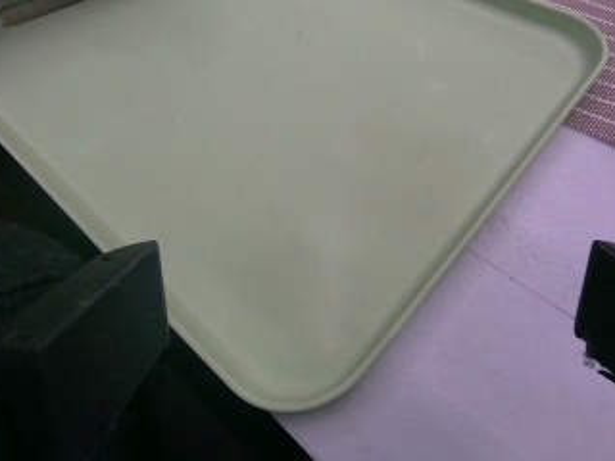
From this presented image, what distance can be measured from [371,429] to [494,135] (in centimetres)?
15.4

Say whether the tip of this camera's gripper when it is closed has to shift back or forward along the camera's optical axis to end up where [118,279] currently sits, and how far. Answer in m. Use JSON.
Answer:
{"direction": "back", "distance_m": 0.038}

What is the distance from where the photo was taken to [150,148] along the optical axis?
243mm

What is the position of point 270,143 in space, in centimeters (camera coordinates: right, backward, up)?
(-2.0, -23.1, 4.8)

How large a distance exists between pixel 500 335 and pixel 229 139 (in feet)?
0.558

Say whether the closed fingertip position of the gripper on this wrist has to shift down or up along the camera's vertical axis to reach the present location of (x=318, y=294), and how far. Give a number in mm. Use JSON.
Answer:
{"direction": "down", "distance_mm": 22}

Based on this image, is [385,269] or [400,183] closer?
[385,269]

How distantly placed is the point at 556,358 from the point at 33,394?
0.171 meters

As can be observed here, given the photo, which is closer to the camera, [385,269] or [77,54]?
[385,269]

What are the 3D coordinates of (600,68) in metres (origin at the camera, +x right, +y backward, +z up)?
(0.154, -0.209, 0.085)

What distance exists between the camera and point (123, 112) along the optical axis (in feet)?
0.857

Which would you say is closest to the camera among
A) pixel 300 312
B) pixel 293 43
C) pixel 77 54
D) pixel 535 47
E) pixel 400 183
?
pixel 300 312

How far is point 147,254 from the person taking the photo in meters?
0.084

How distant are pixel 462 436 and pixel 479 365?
0.090 ft

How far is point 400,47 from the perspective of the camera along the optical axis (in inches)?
9.92

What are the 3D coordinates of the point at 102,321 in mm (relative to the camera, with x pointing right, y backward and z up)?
(-32, -68, -15)

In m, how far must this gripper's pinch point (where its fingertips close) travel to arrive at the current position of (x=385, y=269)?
0.076

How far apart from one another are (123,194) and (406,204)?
149 millimetres

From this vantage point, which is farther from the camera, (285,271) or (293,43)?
(293,43)

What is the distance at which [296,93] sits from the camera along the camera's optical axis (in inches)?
9.71

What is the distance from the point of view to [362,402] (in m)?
0.162

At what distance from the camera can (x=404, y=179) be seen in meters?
0.206

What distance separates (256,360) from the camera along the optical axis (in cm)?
17.4

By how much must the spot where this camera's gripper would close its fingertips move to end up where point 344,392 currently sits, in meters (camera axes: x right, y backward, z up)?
(0.000, -0.053, -0.058)

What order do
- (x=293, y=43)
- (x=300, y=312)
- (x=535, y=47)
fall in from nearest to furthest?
(x=300, y=312)
(x=535, y=47)
(x=293, y=43)

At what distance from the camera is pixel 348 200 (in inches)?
8.07

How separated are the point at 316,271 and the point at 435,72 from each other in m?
0.140
